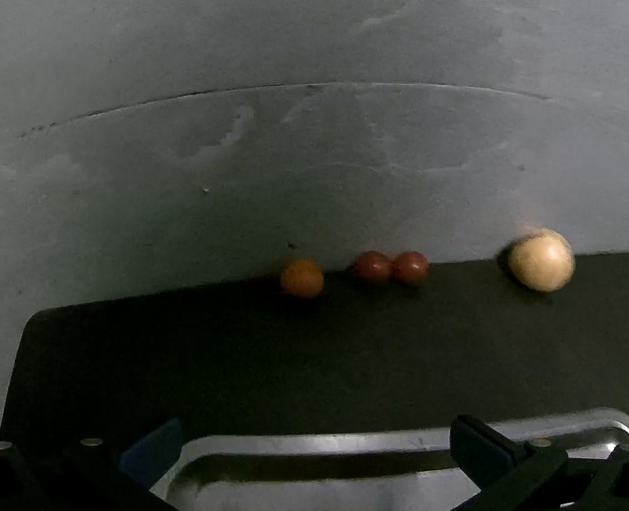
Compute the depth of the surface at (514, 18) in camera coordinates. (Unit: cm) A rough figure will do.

17 centimeters

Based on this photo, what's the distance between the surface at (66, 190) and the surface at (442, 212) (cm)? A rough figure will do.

21 centimeters

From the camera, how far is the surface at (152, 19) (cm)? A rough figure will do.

14 centimeters

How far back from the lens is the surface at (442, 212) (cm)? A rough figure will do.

25 centimeters

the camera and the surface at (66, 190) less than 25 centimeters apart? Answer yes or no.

yes

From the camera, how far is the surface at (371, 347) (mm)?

238 millimeters

